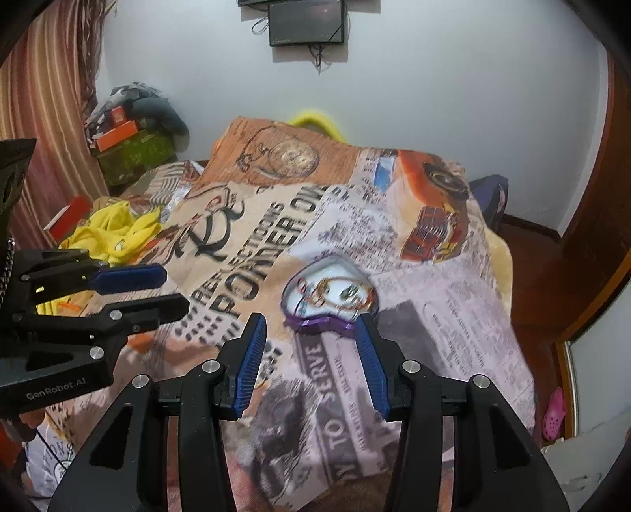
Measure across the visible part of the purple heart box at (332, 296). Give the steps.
Actual span ≈ 9.5 cm
Edge pixels: (300, 331), (358, 269)
Apparent span = √((358 - 300)² + (331 - 269)²) = 85 px
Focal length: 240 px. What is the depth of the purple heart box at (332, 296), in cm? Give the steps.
Distance from the camera = focal length × actual span / apparent span = 240 × 9.5 / 85 = 26.8 cm
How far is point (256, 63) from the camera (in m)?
1.035
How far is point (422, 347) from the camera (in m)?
0.220
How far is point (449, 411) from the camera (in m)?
0.060
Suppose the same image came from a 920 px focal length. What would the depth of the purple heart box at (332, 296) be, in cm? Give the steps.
Distance from the camera = focal length × actual span / apparent span = 920 × 9.5 / 85 = 102.8 cm
